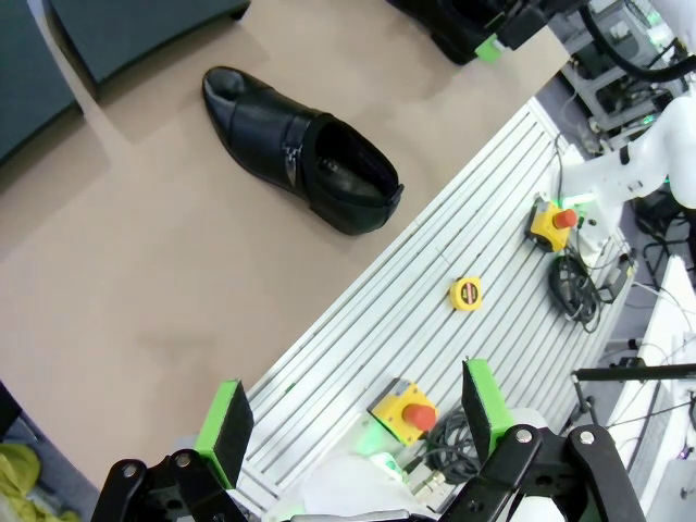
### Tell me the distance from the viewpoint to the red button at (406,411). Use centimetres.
54.5 cm.

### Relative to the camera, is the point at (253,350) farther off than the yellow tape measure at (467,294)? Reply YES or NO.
NO.

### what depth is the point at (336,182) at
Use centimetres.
43.4 cm.

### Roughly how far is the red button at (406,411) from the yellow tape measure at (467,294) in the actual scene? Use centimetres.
23.9 cm.

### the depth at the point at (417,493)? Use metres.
0.532 m.

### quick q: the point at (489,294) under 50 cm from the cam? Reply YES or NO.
NO.

